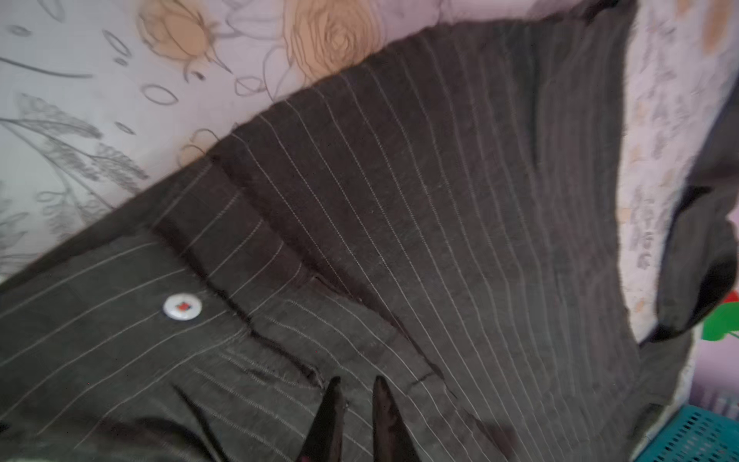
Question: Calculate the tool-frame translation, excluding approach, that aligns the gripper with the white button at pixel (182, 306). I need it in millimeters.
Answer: 63 mm to the left, 26 mm up

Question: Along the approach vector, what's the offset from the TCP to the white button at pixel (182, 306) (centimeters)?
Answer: 1.4 cm

